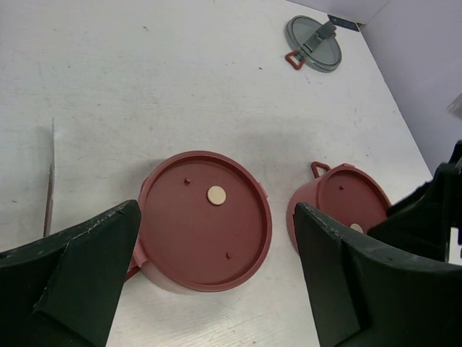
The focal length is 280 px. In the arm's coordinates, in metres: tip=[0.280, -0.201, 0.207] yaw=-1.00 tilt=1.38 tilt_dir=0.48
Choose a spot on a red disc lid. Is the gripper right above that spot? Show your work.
Red disc lid: at (206, 225)
Going straight down, the gripper lands at: (157, 253)
Offset right in the image: about 0.048 m
Offset up in the image: about 0.034 m
Image right, in the arm's axes = (cos(yaw), sin(yaw)) = (cos(-1.00), sin(-1.00)) = (0.540, -0.841)
Image up, in the arm's axes = (-sin(yaw), cos(yaw)) = (0.841, 0.540)
Move = offset right * image right + offset up * image up = 0.048 * (0.540, -0.841) + 0.034 * (0.841, 0.540) = (0.055, -0.022) m
Target = tip + move = (0.280, -0.201) + (0.055, -0.022) = (0.335, -0.223) m
Length of the move = sqrt(0.055^2 + (-0.022)^2) = 0.059 m
Lined up (within 0.02 m)? 0.059 >= 0.02, so no
